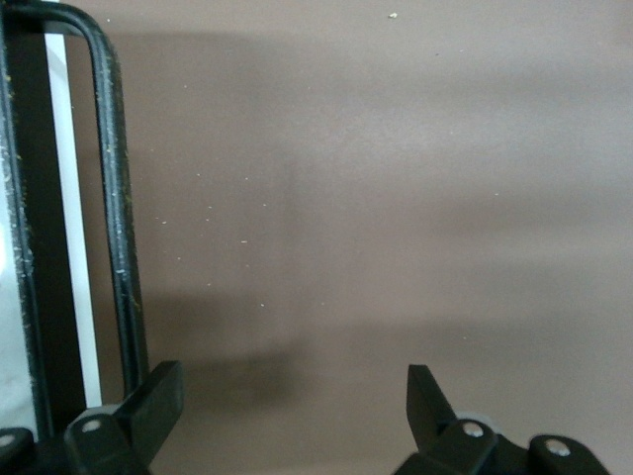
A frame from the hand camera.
The point at (242, 421) has a depth from the camera of 31.8 centimetres.
In this image, the point at (587, 343) is behind the point at (213, 174) by roughly 4.7 centimetres.
The point at (266, 350) sits 31.6 centimetres from the camera.
Out of the point at (531, 142) and the point at (144, 447), closest to the camera is the point at (144, 447).
Looking through the camera, the point at (387, 423) is about 33.2 centimetres away.
